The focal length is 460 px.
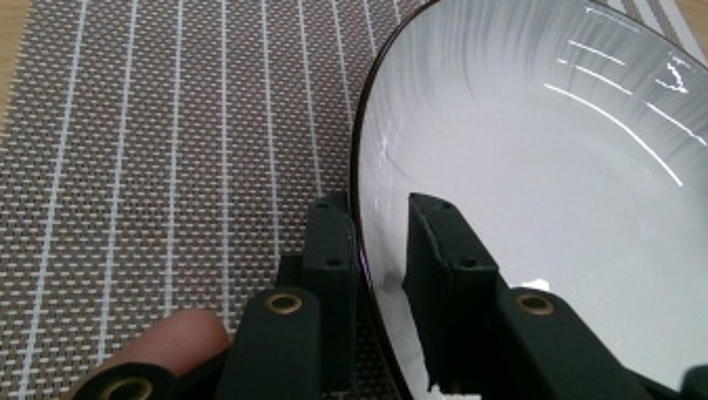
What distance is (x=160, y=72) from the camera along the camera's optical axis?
0.123 meters

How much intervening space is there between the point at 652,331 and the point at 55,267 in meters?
0.162

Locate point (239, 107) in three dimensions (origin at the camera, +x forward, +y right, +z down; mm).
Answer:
(128, -32, -26)

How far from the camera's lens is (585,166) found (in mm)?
163

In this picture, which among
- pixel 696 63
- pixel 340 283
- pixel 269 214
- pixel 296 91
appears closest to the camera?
pixel 340 283

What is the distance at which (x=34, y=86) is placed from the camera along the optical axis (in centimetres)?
10.9

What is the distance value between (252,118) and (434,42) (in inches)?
2.11

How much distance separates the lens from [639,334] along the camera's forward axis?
0.444ft

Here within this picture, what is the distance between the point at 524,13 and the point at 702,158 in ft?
0.301

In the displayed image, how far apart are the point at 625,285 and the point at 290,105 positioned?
0.385 ft

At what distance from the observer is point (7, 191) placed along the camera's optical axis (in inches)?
3.82

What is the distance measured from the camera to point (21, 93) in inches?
4.21

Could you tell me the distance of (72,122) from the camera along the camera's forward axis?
10.9cm

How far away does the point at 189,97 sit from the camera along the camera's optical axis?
123 millimetres

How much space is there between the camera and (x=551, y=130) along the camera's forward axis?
0.530ft

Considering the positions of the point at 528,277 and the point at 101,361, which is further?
the point at 528,277

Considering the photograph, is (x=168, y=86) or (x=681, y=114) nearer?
(x=168, y=86)

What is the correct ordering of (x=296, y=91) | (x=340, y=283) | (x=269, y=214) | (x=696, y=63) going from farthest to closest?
(x=696, y=63)
(x=296, y=91)
(x=269, y=214)
(x=340, y=283)

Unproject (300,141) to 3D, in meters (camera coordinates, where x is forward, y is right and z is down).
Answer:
(0.130, -0.015, -0.017)

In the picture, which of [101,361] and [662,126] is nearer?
[101,361]

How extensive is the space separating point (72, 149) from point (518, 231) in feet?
0.388

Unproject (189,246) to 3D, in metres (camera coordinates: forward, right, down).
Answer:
(0.106, -0.039, 0.011)

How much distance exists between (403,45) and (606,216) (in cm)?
9.9
